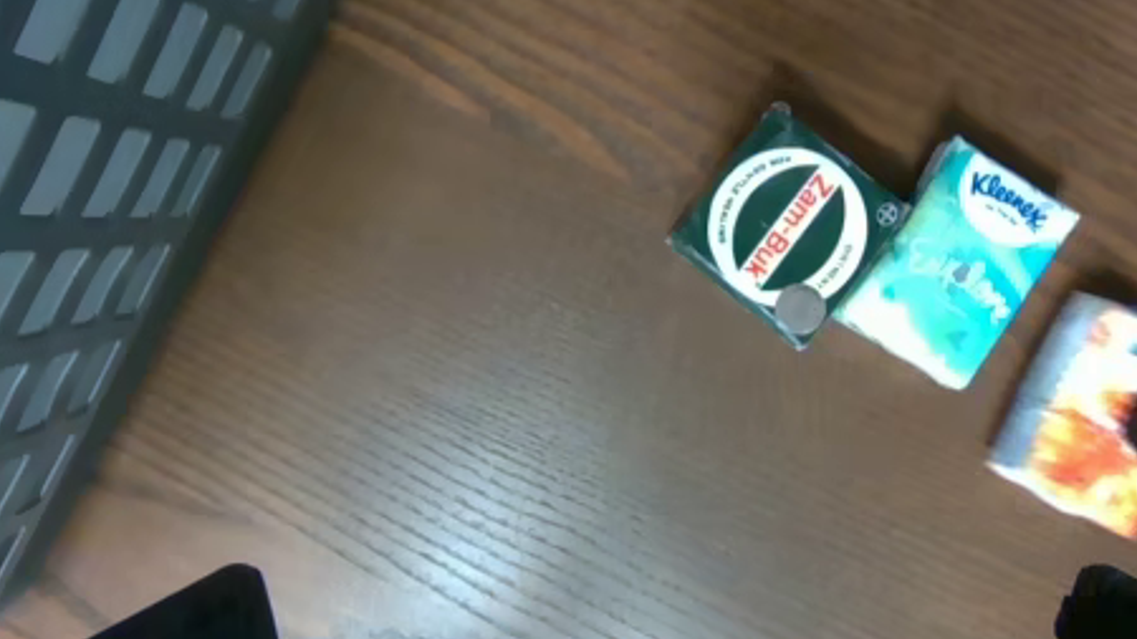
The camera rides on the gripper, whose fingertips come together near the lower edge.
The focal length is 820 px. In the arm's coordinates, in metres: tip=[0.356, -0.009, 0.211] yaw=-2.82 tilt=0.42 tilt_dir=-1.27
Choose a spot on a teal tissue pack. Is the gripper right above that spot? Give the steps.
Teal tissue pack: pixel (936, 301)
Where the gripper would land: (649, 394)
Gap right in the image: about 0.097 m
Gap up in the image: about 0.036 m
Image right, in the arm's axes = (cos(yaw), sin(yaw)) = (cos(-2.82), sin(-2.82)) = (-0.949, -0.316)
Image up, in the arm's axes = (-sin(yaw), cos(yaw)) = (0.316, -0.949)
Move = gap right * image right + gap up * image up = 0.097 * (-0.949, -0.316) + 0.036 * (0.316, -0.949) = (-0.081, -0.065) m
New position = tip + move = (0.356, -0.009) + (-0.081, -0.065) = (0.275, -0.074) m
Distance to move = sqrt((-0.081)^2 + (-0.065)^2) = 0.104 m
Lined up (within 0.02 m)? 0.104 >= 0.02, so no
